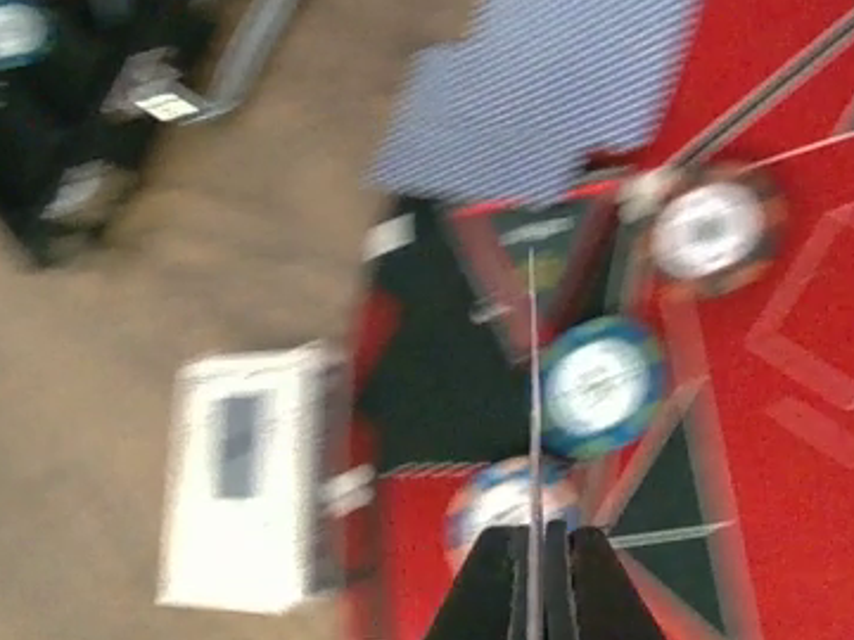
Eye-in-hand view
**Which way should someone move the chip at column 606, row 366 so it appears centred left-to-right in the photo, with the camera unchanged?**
left

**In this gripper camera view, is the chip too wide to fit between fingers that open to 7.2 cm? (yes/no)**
no

